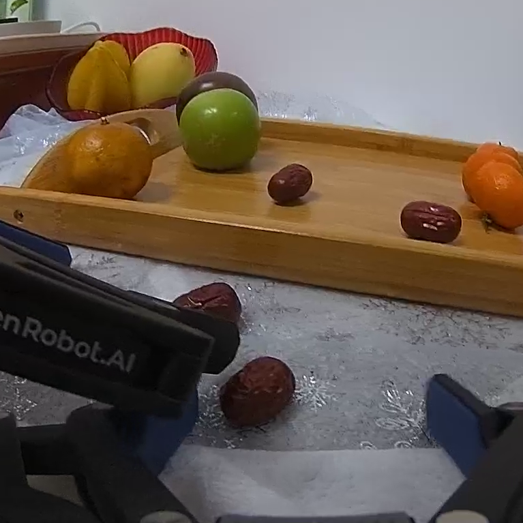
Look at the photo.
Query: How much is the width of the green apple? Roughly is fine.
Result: 57 millimeters
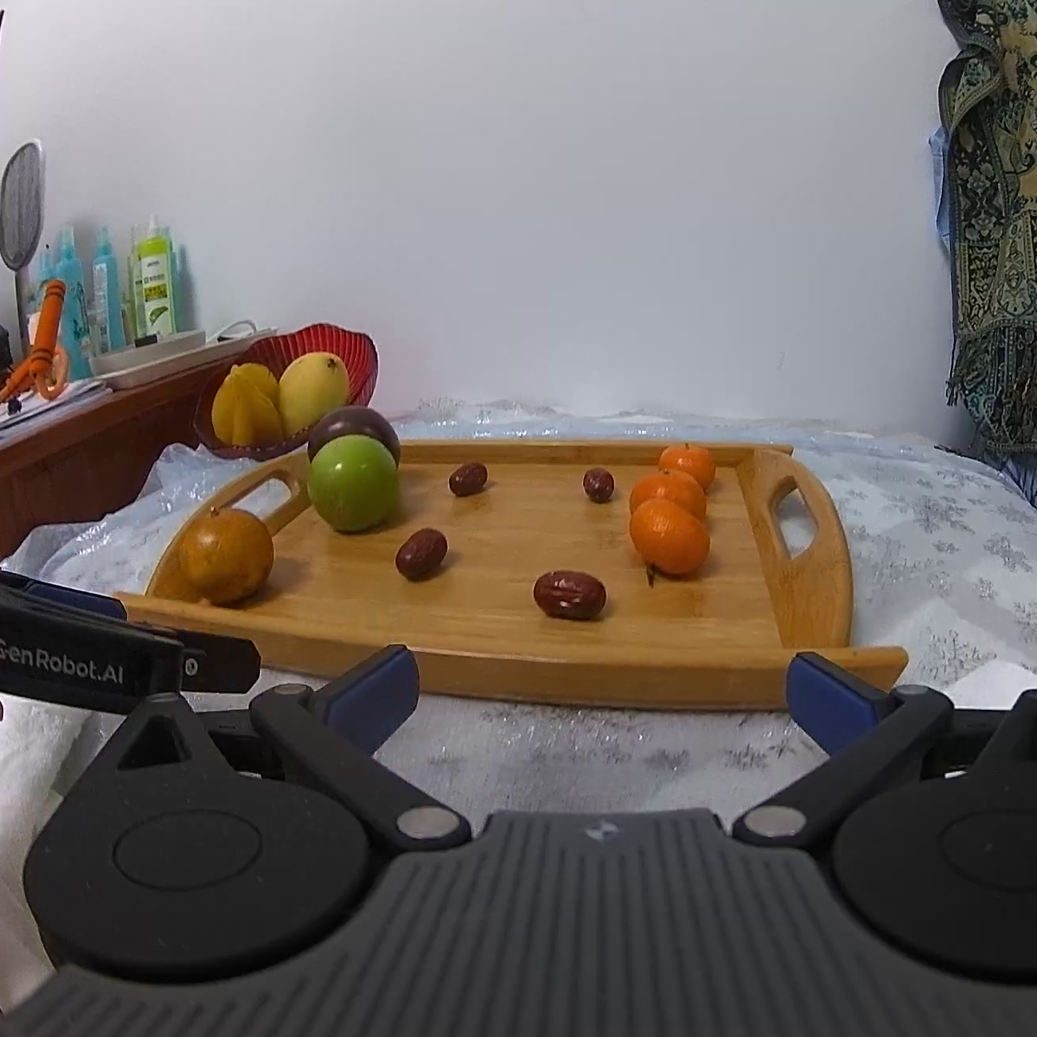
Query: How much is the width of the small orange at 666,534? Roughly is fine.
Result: 42 millimeters
